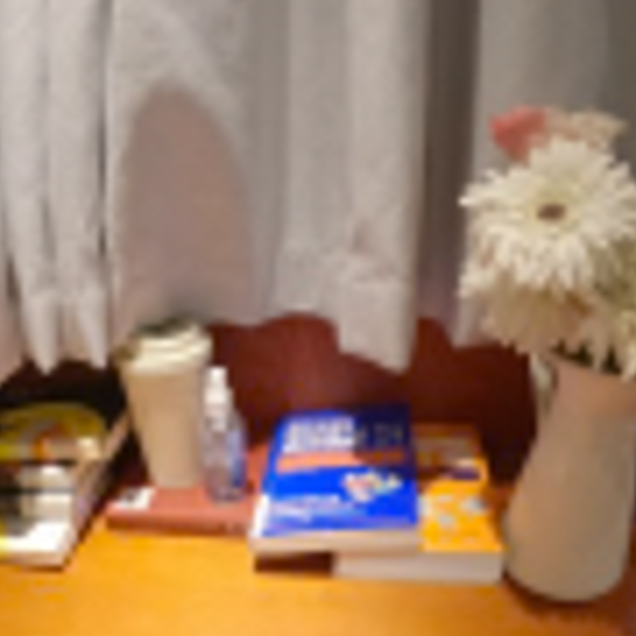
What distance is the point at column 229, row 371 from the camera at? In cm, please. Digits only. 68.2
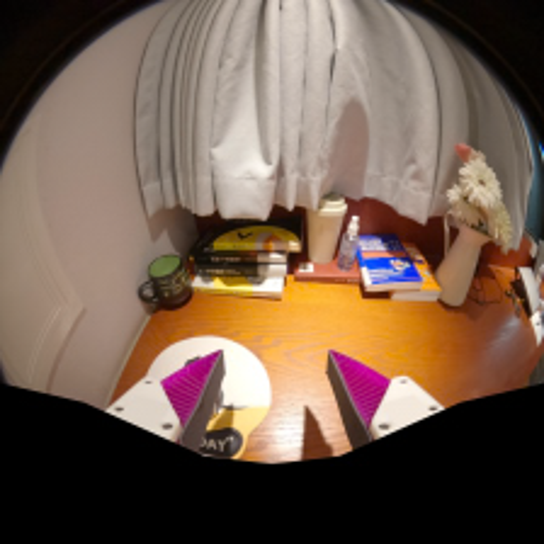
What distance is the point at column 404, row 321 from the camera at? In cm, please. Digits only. 39.1
